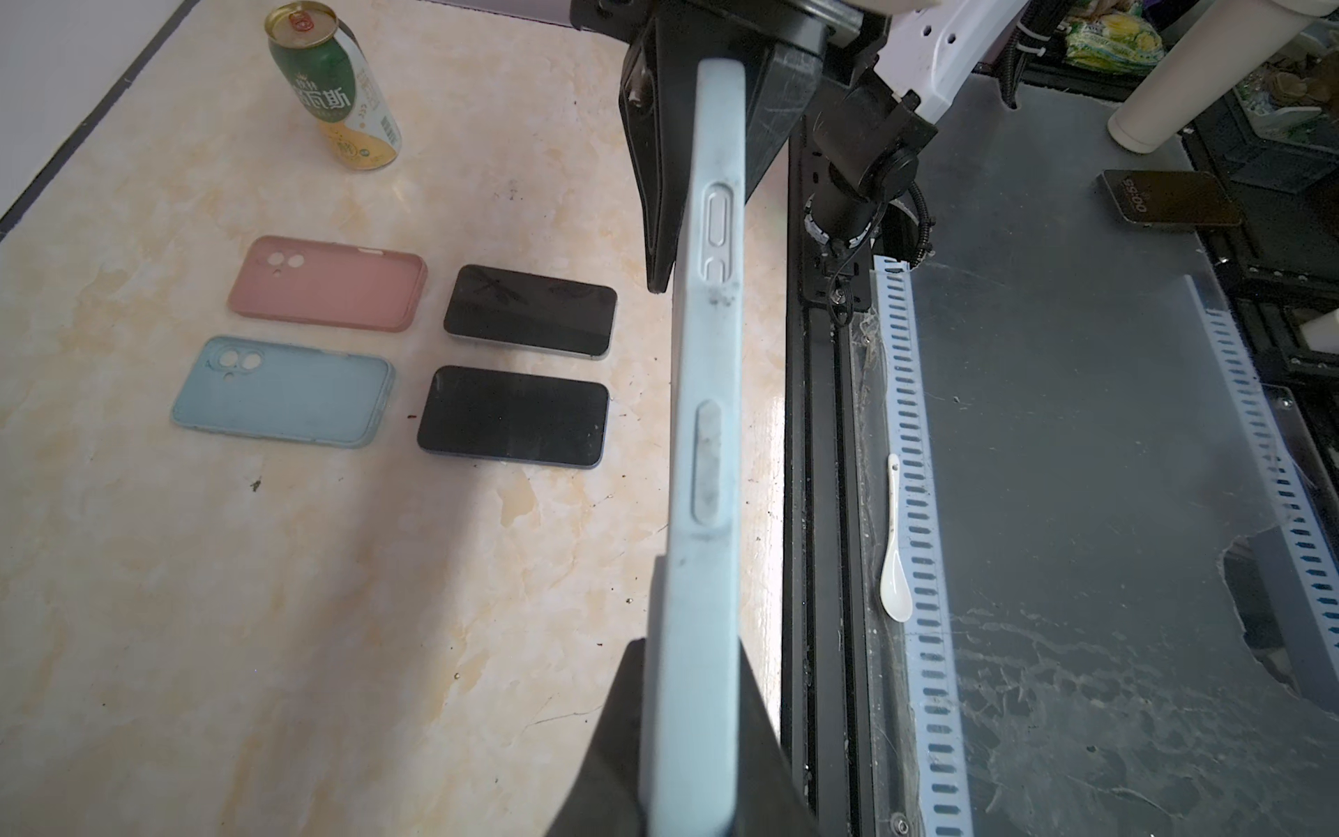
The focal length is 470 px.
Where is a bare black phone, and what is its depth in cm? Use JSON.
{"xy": [509, 306], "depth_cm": 42.5}
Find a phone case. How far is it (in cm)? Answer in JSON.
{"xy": [267, 390], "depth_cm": 37.9}
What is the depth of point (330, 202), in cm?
45.8
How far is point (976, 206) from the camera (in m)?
0.546
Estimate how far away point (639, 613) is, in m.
0.350
